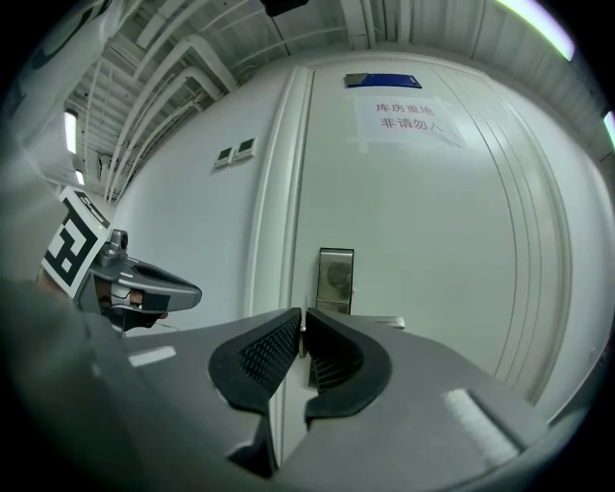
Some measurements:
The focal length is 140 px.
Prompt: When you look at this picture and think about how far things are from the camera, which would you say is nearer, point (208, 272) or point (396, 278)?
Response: point (396, 278)

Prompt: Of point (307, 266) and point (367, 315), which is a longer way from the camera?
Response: point (307, 266)

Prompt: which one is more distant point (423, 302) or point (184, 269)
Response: point (184, 269)

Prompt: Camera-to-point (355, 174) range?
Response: 11.8 inches

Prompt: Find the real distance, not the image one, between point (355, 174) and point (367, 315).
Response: 11.6 inches

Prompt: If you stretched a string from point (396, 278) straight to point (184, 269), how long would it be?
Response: 25.9 inches

